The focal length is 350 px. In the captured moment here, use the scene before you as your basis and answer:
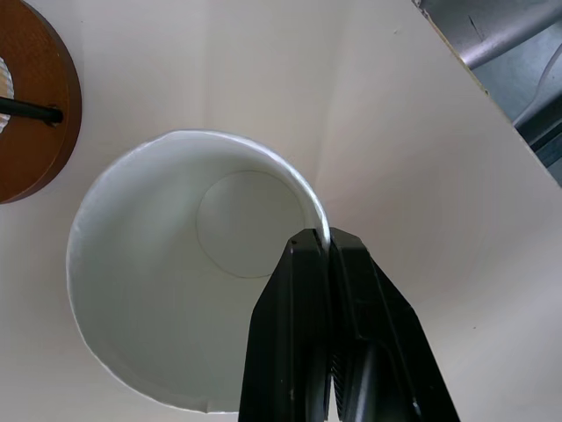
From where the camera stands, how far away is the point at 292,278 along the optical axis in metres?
0.070

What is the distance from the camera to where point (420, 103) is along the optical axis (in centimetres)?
15.9

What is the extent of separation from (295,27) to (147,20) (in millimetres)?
72

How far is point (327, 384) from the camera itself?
66mm

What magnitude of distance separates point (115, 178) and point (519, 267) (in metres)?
0.177

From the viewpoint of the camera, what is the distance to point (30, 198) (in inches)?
7.06

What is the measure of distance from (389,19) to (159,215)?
5.22 inches

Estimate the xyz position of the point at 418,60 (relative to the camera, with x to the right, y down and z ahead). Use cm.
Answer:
(6.2, -6.9, 15.7)

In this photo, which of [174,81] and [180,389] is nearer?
[180,389]

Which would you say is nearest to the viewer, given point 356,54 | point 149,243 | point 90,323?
point 90,323

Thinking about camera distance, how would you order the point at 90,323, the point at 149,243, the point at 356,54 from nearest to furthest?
the point at 90,323
the point at 149,243
the point at 356,54

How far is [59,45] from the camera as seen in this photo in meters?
0.161

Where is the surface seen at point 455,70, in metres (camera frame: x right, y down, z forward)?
(0.078, -0.064, 0.154)

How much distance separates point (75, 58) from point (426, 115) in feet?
0.571

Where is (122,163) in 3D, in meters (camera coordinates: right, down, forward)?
(-0.039, -0.012, 0.084)

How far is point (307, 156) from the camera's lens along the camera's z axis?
0.543 ft

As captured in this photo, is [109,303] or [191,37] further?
[191,37]

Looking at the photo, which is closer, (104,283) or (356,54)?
(104,283)

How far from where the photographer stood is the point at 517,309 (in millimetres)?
166

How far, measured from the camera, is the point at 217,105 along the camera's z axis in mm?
169

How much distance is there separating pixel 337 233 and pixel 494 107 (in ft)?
0.389

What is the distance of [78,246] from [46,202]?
119 millimetres

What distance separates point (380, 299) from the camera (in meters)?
0.066
